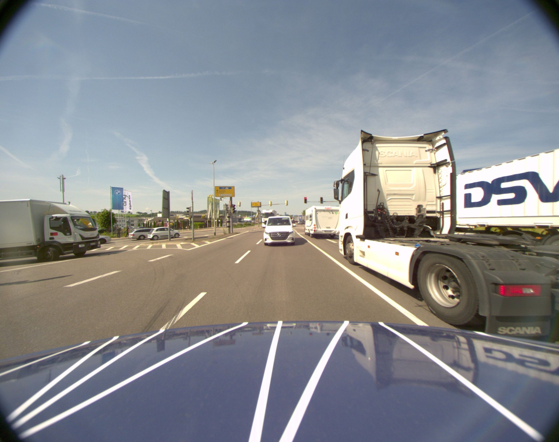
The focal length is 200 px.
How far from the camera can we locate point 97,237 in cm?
1347

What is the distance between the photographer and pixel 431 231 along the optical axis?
589 cm

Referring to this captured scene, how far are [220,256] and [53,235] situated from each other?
1035 cm

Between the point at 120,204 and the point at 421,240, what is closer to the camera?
the point at 421,240

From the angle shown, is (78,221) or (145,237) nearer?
(78,221)

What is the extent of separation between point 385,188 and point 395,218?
0.90 metres

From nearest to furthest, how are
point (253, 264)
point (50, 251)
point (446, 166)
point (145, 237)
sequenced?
point (446, 166), point (253, 264), point (50, 251), point (145, 237)

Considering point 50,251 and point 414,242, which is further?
point 50,251

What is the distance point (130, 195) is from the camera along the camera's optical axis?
35.9 meters

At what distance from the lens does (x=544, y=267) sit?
287 centimetres

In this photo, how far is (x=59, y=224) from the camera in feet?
39.5

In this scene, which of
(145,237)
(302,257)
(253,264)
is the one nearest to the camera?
(253,264)

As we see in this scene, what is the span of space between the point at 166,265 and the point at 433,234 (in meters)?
9.54

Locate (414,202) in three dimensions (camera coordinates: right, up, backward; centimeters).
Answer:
(386, 58, -567)

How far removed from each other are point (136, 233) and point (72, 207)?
13.1m

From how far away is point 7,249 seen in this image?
10585 millimetres

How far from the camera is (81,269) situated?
8155mm

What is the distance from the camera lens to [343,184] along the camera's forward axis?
721 centimetres

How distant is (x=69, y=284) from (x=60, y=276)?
2090 mm

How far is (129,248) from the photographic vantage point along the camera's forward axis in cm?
1761

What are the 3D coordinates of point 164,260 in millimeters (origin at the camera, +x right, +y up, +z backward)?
(-5338, -1707, -8991)

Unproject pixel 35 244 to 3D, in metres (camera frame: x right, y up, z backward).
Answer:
(-13.61, -1.18, -10.91)

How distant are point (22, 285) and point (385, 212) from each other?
11319 millimetres
